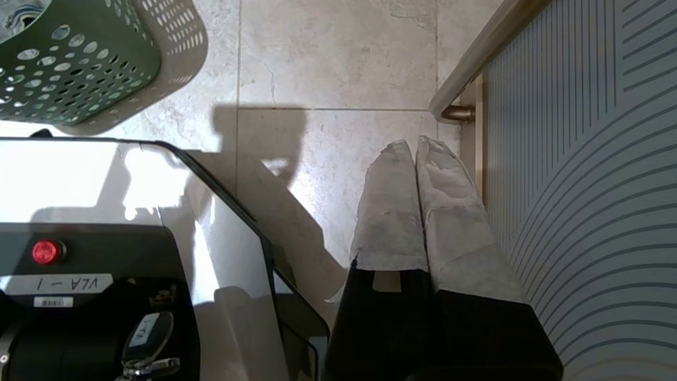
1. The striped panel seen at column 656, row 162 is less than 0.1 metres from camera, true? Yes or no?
no
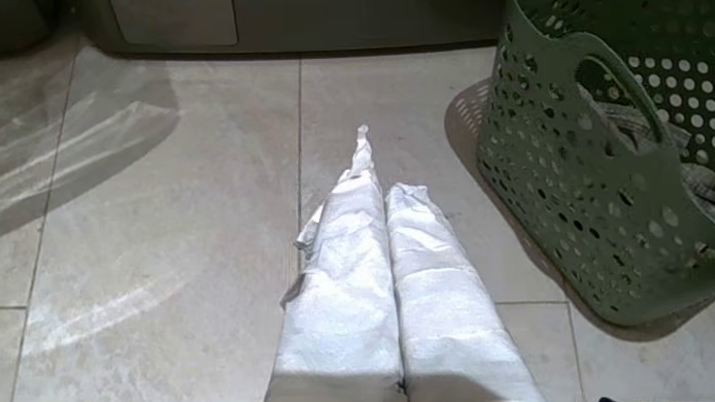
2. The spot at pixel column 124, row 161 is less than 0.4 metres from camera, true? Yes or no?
no
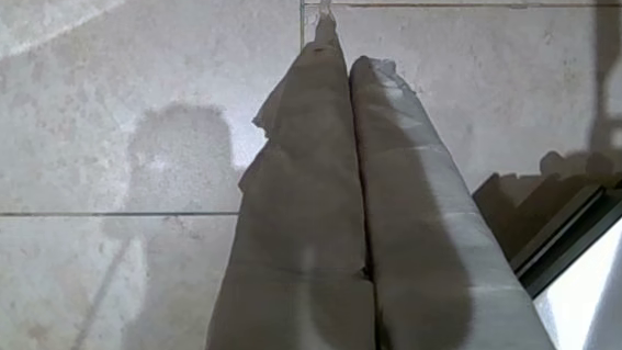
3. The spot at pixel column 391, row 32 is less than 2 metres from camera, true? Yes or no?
yes
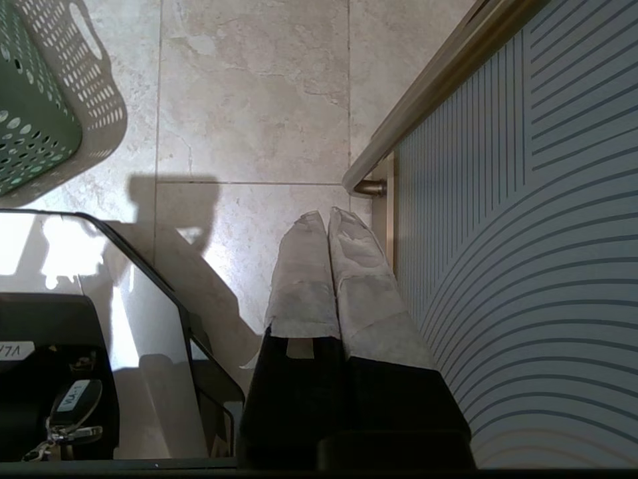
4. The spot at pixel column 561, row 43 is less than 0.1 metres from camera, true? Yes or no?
no
